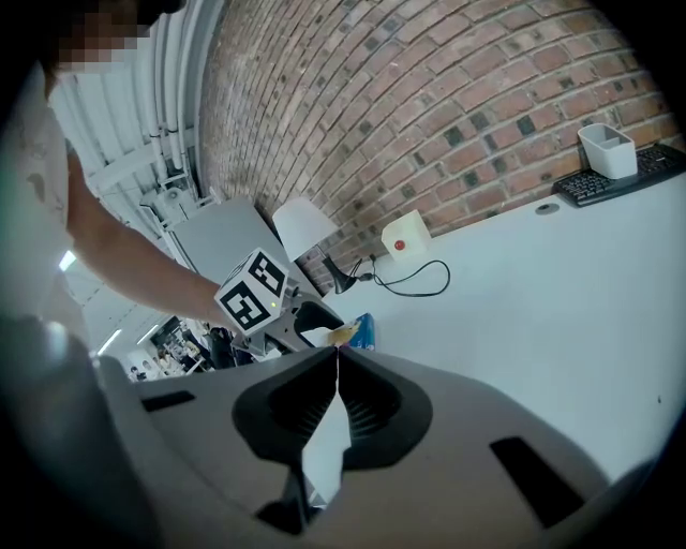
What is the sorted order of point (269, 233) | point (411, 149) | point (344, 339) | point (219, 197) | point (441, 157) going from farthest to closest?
1. point (219, 197)
2. point (269, 233)
3. point (411, 149)
4. point (441, 157)
5. point (344, 339)

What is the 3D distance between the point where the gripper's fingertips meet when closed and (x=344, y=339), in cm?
15.4

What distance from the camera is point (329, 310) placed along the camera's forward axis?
29.0cm

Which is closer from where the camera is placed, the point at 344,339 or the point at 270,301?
the point at 270,301

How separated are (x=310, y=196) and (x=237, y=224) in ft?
1.66

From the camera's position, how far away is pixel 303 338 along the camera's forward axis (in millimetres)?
212

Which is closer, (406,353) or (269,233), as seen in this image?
(406,353)

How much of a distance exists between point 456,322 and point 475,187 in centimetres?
37.4

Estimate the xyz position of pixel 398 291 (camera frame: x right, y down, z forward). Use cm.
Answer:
(13.3, 5.0, 36.2)

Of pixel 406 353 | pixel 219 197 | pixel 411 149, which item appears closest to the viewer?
pixel 406 353

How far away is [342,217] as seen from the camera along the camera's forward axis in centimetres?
66.7

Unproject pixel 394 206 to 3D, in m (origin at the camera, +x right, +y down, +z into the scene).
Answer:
(0.181, -0.211, 0.506)

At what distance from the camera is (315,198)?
694 mm

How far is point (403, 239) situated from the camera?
44.1 cm

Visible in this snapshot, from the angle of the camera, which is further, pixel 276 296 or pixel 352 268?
pixel 352 268

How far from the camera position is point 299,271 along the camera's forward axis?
3.380ft

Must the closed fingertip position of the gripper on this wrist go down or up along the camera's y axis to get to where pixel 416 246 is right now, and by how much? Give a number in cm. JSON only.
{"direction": "up", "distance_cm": 11.9}

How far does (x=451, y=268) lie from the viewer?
0.29 meters

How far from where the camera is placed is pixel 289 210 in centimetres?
49.0

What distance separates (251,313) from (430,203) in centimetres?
51.7

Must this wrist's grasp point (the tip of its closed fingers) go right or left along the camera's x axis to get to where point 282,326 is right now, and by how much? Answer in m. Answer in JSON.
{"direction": "left", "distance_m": 0.070}

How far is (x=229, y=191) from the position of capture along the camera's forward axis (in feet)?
3.89

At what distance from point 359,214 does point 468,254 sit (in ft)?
1.37

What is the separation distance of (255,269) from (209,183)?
6.931 ft

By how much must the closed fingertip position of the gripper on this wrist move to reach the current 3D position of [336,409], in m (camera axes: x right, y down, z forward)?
(0.000, 0.146, 0.082)

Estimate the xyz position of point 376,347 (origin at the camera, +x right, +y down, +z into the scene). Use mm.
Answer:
(60, 132, 253)

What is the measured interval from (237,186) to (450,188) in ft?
4.50
